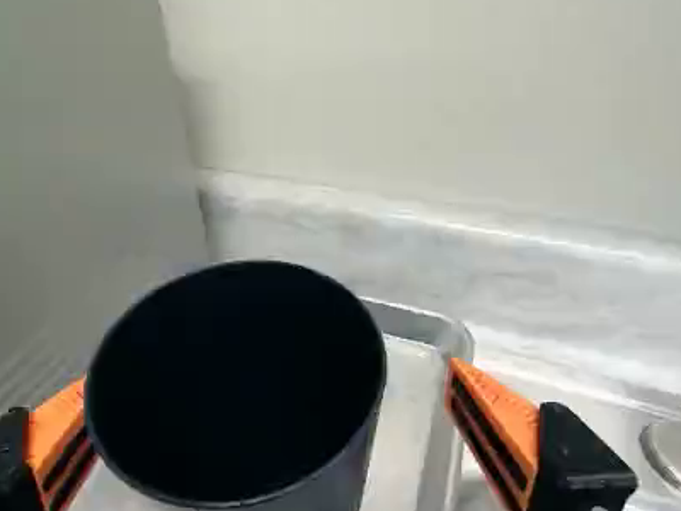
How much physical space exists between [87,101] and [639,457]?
0.399 m

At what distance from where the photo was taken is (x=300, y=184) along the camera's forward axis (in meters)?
0.373

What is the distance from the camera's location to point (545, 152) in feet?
1.017

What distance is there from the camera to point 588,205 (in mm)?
322

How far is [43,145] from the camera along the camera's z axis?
0.618ft

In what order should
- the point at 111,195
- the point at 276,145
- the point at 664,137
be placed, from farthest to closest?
the point at 276,145 → the point at 664,137 → the point at 111,195

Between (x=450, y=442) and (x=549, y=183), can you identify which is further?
(x=549, y=183)

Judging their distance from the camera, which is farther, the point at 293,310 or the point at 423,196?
the point at 423,196

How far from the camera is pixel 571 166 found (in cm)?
31.1

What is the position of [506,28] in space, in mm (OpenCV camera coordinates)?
(101, -140, 277)

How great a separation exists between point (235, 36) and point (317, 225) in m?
0.164

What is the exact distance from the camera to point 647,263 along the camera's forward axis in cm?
30.8

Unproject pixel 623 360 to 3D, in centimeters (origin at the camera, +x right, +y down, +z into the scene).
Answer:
(21.5, 8.2, 34.0)

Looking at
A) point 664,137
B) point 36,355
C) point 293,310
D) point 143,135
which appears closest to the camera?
point 293,310

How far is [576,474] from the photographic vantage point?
10.8 cm

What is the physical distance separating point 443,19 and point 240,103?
0.168m

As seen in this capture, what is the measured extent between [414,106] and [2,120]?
258mm

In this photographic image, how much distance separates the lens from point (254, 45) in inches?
12.68

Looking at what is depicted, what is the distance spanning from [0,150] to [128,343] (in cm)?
12.3

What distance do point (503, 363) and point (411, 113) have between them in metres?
0.207

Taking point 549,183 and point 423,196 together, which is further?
point 423,196

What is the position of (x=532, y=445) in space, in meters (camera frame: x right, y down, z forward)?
(0.057, 0.057, 0.128)

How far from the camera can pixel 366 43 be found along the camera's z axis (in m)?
0.302
